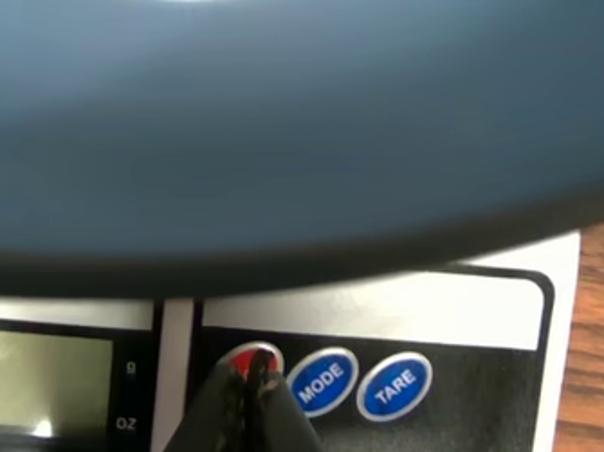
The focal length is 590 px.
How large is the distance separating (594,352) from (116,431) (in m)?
0.11

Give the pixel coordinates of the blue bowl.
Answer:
(217, 81)

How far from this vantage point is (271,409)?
77 millimetres

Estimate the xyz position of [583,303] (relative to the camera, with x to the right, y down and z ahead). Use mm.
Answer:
(65, 18, 143)

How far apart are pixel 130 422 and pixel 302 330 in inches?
1.40

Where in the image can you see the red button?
[249,355]

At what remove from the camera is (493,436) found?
0.12 m

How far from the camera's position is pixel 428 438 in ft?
0.38

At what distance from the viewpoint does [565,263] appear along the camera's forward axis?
0.387 feet

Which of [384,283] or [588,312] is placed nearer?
[384,283]

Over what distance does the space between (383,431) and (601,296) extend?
0.07m

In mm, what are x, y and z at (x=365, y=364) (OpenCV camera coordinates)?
(12, 26, 113)

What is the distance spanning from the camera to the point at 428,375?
11.6cm

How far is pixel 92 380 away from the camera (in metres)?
0.10

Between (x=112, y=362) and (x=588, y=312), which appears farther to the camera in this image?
(x=588, y=312)

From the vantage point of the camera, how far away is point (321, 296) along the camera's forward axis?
0.11 m

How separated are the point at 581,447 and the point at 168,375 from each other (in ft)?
0.32

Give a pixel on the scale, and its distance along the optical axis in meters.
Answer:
(491, 337), 0.117 meters

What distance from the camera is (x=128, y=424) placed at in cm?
10.7
